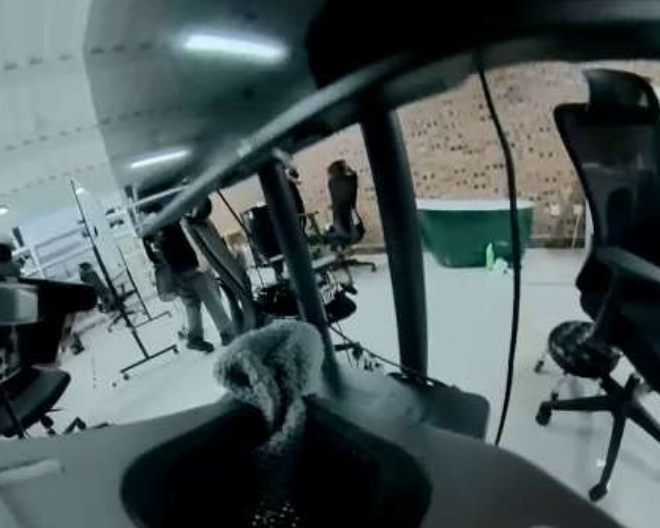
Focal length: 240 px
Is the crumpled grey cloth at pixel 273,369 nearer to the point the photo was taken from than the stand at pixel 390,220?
Yep.
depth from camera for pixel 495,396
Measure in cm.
92.5 cm.
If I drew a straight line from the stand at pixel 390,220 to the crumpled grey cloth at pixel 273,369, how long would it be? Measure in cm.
27.5 cm.
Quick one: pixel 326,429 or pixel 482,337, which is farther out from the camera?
Pixel 482,337.
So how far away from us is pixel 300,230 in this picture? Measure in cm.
44.6 cm.
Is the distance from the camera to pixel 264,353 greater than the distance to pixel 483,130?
Nope.
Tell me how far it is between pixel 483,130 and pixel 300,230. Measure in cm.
272.2 cm.
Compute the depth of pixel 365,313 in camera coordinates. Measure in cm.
191.1 cm.
